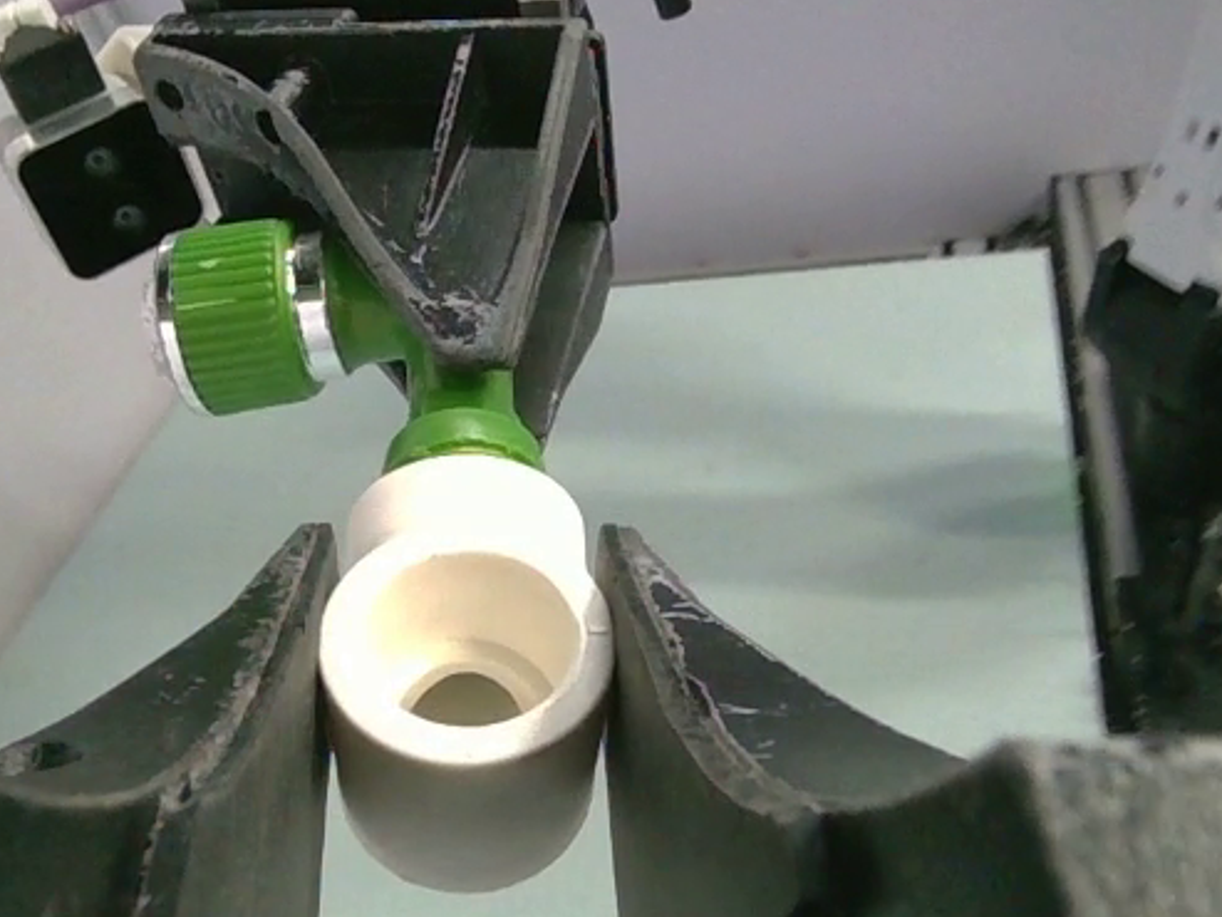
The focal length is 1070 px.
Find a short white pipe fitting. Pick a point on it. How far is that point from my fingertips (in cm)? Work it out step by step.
Where the fingertips would meet: pixel (480, 546), depth ≈ 14.9 cm
Short white pipe fitting: pixel (464, 653), depth ≈ 13.0 cm
Forward = object depth - fingertip depth = 13.0 - 14.9 = -1.9 cm
Right of the fingertips ≈ -0.2 cm
Down from the fingertips ≈ 1.1 cm
Distance = √(forward² + right² + down²) = √((-1.9)² + (-0.2)² + 1.1²) = 2.2 cm
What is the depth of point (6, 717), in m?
0.72
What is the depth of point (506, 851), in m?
0.12
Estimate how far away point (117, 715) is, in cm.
8.3
